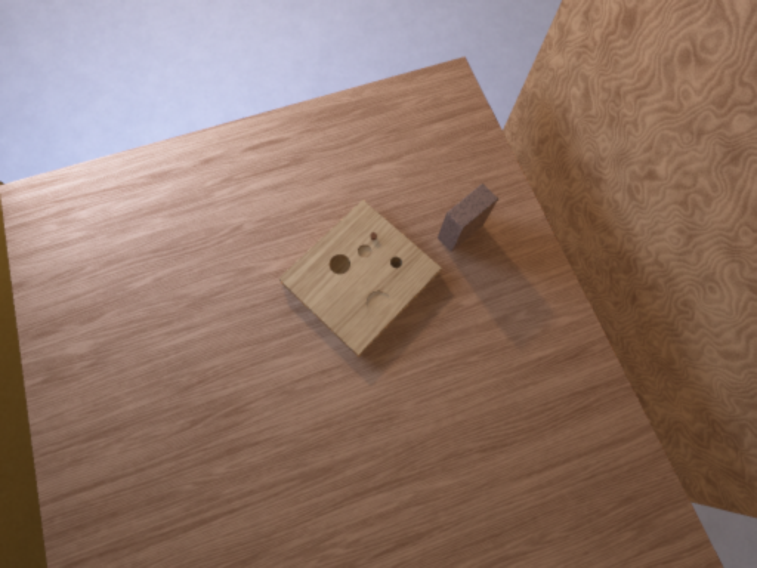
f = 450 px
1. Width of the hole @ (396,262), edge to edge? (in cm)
around 1.9 cm
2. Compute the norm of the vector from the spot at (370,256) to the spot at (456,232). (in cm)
around 13.5 cm
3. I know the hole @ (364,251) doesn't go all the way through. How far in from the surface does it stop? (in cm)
around 0.6 cm
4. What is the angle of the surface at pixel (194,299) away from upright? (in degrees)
around 90°
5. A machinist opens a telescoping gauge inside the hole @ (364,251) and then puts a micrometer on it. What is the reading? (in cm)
around 2.2 cm
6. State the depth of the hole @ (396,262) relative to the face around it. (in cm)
around 2.1 cm
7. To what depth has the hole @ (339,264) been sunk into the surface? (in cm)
around 1.8 cm
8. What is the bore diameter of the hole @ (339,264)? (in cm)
around 3.3 cm
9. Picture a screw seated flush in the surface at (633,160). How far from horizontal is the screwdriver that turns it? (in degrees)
around 0°
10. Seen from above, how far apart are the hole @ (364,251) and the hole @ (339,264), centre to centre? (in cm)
around 4.4 cm
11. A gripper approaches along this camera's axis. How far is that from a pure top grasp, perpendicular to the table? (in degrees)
around 17°
